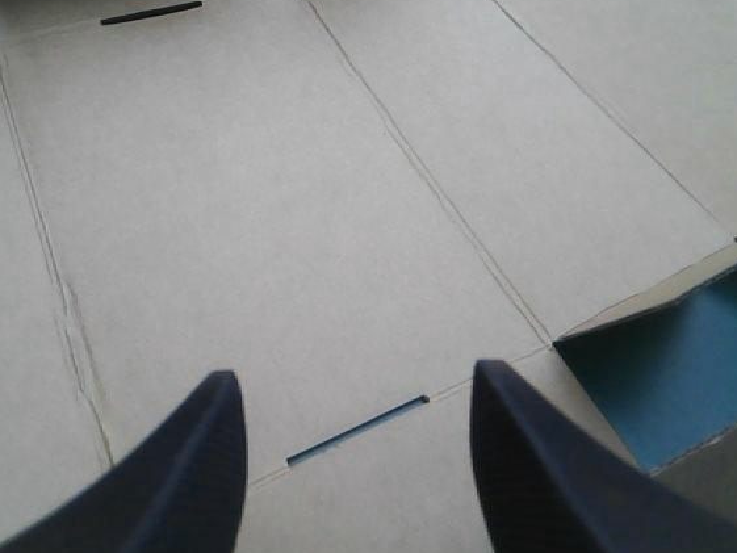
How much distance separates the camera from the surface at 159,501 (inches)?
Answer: It's 3.0 in away.
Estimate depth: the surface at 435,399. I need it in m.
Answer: 0.265 m.
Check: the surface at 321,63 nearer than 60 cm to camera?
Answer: Yes.
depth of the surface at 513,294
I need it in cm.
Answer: Estimated at 29.5 cm.
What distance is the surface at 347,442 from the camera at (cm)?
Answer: About 25.1 cm from the camera.
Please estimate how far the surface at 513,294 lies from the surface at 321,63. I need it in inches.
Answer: roughly 6.9 in
